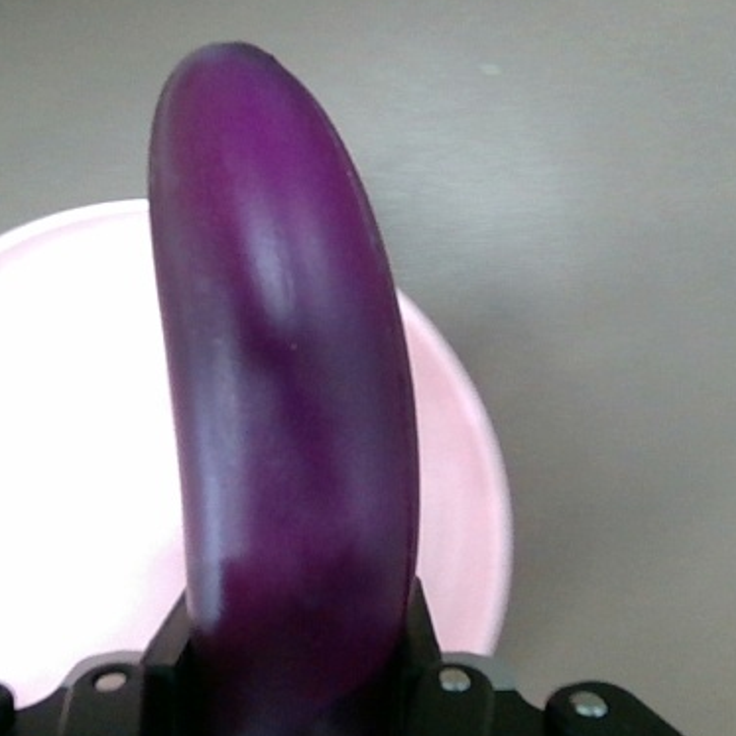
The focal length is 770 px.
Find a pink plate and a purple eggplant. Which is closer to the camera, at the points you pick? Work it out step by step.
Pink plate: pixel (0, 526), depth ≈ 23.3 cm
Purple eggplant: pixel (286, 339), depth ≈ 10.2 cm
Comparison: 10.2 < 23.3
Closer: purple eggplant
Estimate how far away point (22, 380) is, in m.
0.231
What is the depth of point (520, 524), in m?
0.246
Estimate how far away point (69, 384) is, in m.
0.231
